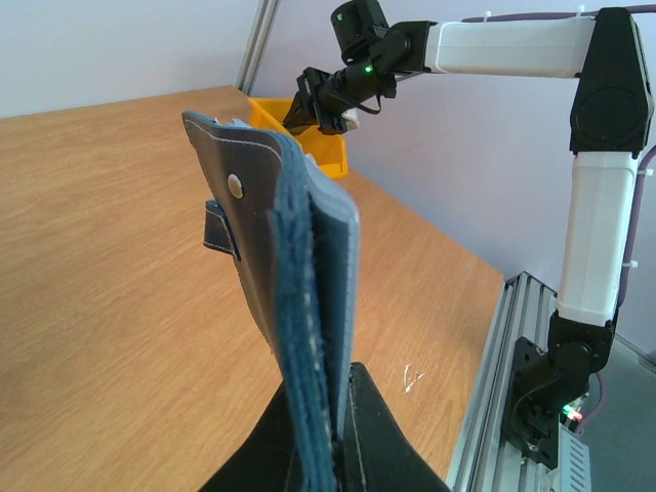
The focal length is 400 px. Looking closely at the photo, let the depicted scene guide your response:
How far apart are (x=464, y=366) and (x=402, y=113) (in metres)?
0.48

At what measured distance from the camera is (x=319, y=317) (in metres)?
0.07

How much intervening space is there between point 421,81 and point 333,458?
0.77m

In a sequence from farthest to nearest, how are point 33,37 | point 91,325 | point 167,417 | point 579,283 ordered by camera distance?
point 33,37
point 579,283
point 91,325
point 167,417

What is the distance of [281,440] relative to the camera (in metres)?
0.06

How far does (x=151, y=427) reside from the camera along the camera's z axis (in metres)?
0.34

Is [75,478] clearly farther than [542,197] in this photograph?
No

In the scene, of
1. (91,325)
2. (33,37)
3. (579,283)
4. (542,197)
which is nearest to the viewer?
(91,325)

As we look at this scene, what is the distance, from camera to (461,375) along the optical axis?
1.728ft

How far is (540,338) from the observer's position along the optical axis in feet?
2.15

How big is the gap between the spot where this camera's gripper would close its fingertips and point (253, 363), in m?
0.34

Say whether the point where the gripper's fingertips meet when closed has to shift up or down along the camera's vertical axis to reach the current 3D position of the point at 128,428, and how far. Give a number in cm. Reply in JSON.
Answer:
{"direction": "down", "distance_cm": 12.0}

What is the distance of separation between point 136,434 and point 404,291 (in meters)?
0.40

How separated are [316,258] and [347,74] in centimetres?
55.6

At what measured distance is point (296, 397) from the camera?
66 mm

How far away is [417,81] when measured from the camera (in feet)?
2.43

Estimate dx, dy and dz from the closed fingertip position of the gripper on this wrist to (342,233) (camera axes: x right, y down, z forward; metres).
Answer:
(0.002, -0.035, -0.028)

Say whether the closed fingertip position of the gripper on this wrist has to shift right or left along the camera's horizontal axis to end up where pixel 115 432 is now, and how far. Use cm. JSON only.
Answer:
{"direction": "left", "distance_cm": 17.1}

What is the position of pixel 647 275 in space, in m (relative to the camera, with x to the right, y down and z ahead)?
(0.561, 0.056, 0.691)

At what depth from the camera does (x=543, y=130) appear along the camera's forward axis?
0.68 meters

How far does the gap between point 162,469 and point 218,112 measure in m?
0.64

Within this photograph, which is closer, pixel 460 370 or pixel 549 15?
pixel 549 15

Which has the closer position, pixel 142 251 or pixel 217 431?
pixel 217 431

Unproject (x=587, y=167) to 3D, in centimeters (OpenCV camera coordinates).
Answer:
(26.7, -7.7, 40.3)

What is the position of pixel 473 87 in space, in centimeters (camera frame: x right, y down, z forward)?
(26.1, -27.4, 70.3)

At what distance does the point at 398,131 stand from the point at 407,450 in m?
0.79

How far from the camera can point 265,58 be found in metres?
0.87
